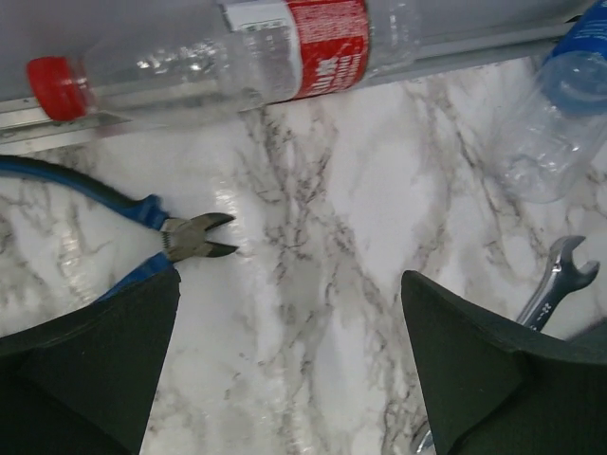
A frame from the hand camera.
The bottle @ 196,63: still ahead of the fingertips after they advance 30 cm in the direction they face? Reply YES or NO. NO
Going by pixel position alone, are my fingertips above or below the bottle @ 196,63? below
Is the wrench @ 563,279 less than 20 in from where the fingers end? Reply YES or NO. YES
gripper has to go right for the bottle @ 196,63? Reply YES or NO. NO
